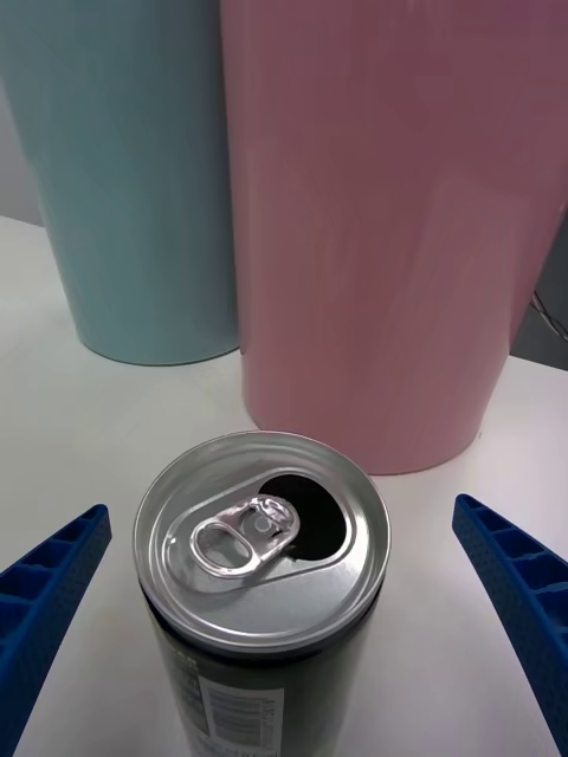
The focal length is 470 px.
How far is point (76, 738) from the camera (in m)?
0.15
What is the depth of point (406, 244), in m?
0.16
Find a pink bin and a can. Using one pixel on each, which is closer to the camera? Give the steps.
Pink bin: at (393, 211), depth ≈ 15.8 cm
Can: at (259, 587), depth ≈ 8.6 cm
Compare the depths: 8.6 < 15.8
Answer: can
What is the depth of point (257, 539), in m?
0.09
